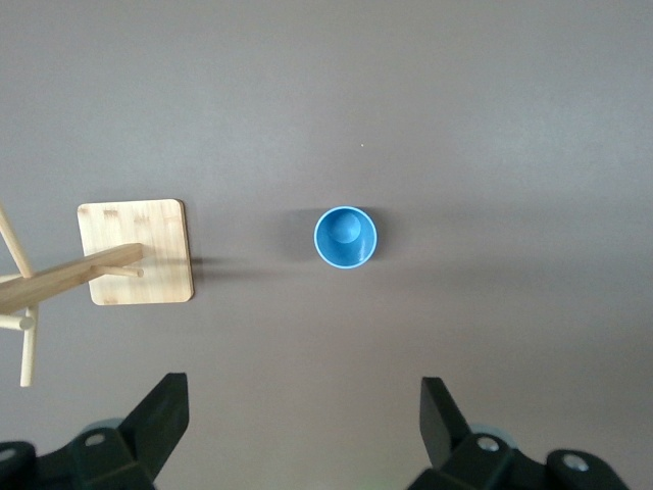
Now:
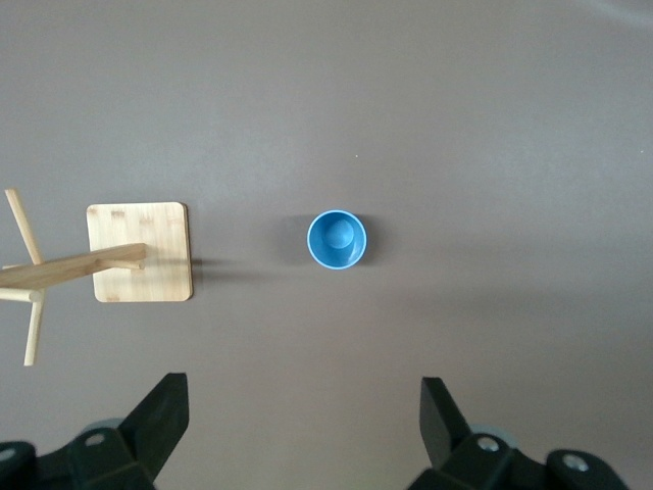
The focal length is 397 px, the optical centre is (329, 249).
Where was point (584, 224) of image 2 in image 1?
[600, 211]
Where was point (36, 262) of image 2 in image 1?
[26, 276]
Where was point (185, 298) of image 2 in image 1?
[186, 299]
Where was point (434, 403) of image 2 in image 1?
on the gripper
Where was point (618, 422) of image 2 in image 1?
[631, 410]
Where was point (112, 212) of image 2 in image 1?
[105, 211]
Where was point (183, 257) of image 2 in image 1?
[182, 257]
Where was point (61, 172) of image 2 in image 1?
[47, 169]
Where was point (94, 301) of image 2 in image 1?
[91, 305]
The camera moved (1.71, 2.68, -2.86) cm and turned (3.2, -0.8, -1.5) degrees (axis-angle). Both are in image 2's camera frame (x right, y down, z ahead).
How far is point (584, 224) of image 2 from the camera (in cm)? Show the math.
Match in image 1: (600, 211)
Lens distortion: small
Corrected for the turn = (600, 211) rotated by (-3.2, 0.8, 1.5) degrees = (608, 240)
Shift in x = 608 − 584 = 24 px
Pixels from centre = 608 − 329 = 279 px
Depth = (focal length × move right − pixels from centre × move ahead) / shift = (397 × 1.71 − 279 × (-2.86)) / 24 = (678.87 − (-797.94)) / 24 = 1476.81 / 24 = 61.5 cm
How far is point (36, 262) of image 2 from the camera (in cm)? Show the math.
Match in image 1: (26, 276)
Lens distortion: small
Corrected for the turn = (26, 276) rotated by (-3.2, 0.8, 1.5) degrees = (32, 290)
Shift in y = 290 − 262 = 28 px
Pixels from centre = 290 − 249 = 41 px
Depth = (focal length × move down − pixels from centre × move ahead) / shift = (397 × 2.68 − 41 × (-2.86)) / 28 = (1063.96 − (-117.26)) / 28 = 1181.22 / 28 = 42.2 cm
